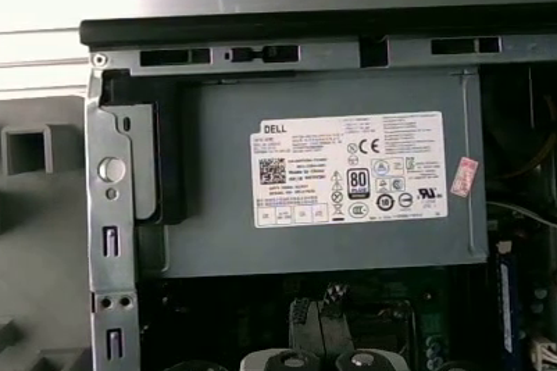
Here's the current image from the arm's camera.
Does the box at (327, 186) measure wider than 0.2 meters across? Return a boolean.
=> False
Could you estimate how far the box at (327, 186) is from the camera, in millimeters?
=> About 218 millimeters.
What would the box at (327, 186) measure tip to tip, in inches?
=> I'd put the box at (327, 186) at 4.9 inches.
